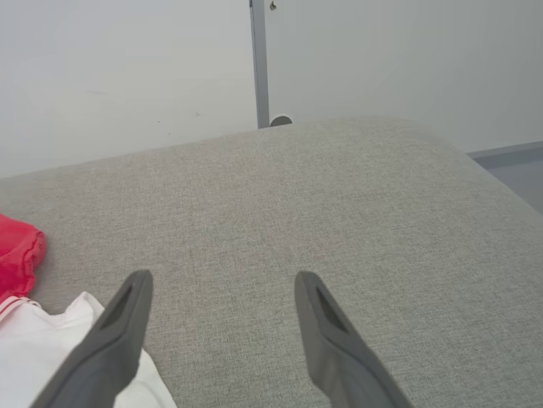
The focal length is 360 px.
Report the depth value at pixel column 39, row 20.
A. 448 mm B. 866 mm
A. 448 mm
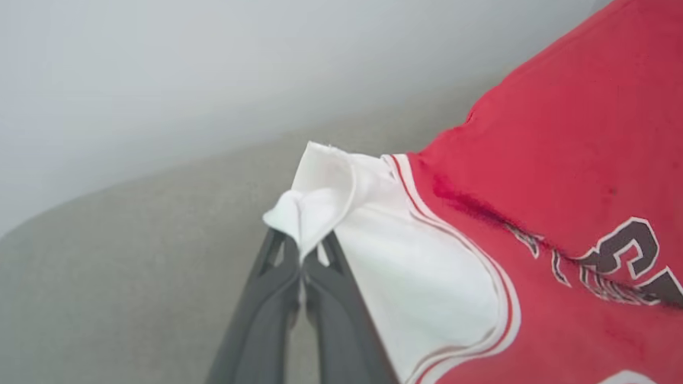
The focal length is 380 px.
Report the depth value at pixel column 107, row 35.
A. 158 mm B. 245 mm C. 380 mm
C. 380 mm
